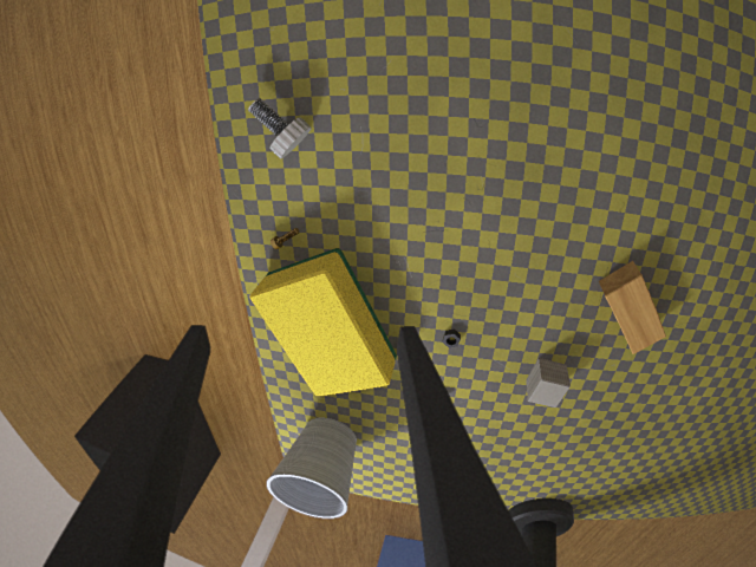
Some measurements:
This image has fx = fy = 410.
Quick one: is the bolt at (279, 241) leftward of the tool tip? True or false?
true

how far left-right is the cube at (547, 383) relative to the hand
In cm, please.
The sideways correction needed to align the end effector with the cube at (547, 383) is 17.7 centimetres to the right.

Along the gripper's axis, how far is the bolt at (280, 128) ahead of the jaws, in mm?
The axial distance from the jaws to the bolt at (280, 128) is 143 millimetres.

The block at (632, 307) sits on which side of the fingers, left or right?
To bring the tool in line with the block at (632, 307), nudge it right.

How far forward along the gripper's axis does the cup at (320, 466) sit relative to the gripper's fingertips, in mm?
The forward distance from the fingertips along the gripper's axis to the cup at (320, 466) is 75 millimetres.

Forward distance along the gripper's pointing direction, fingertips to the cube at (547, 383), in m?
The approach-axis offset between the TCP and the cube at (547, 383) is 0.065 metres.

